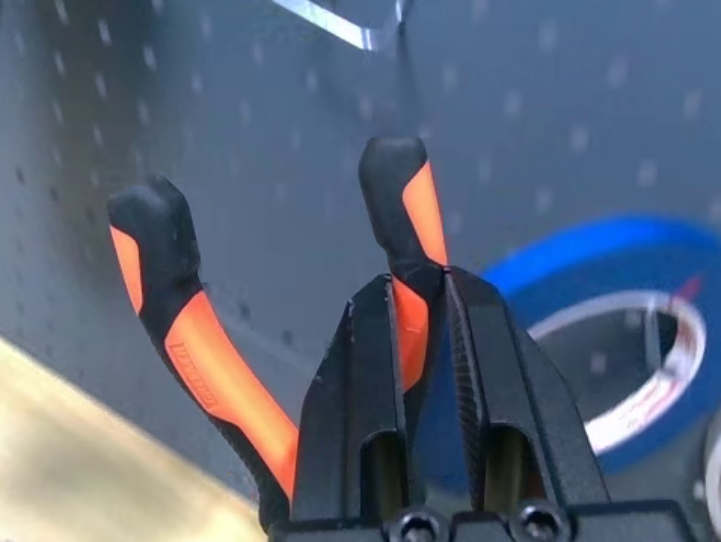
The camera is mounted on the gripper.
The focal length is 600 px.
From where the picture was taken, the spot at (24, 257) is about 34.6 cm away.
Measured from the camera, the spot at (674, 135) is 17.8 cm away.
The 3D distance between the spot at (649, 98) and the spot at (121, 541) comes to 32.8 cm.
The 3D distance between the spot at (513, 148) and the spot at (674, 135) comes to 5.0 cm.
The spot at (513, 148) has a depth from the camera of 20.1 cm.
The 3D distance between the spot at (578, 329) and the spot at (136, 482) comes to 27.1 cm.
